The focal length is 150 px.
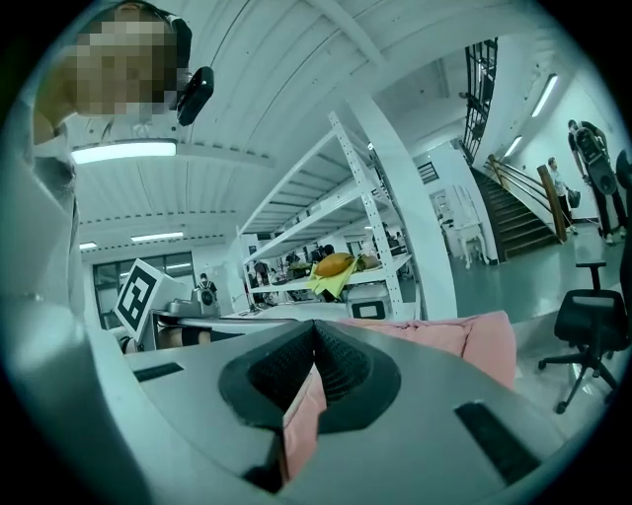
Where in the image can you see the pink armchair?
(465, 335)

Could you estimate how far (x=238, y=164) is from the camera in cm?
173.2

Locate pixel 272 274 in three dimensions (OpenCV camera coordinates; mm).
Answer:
(-639, 364, 2114)

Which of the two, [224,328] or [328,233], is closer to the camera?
[224,328]

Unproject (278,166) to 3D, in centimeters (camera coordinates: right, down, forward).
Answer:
(-59.4, -135.9, 218.8)

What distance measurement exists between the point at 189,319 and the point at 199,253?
5187 mm

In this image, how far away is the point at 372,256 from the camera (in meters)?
0.82

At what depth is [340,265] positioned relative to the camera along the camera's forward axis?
817 mm

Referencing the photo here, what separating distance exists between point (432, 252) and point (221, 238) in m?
5.29

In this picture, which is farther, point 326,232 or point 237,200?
point 237,200

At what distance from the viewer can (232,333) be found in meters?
0.10

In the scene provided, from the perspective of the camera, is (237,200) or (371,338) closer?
(371,338)

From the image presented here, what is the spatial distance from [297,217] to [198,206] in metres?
2.31

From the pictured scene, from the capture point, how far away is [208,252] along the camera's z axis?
411.5 cm

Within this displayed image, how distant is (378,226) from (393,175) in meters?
0.59

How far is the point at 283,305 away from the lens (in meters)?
2.08

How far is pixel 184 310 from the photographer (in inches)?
4.36

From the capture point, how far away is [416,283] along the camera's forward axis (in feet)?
3.34
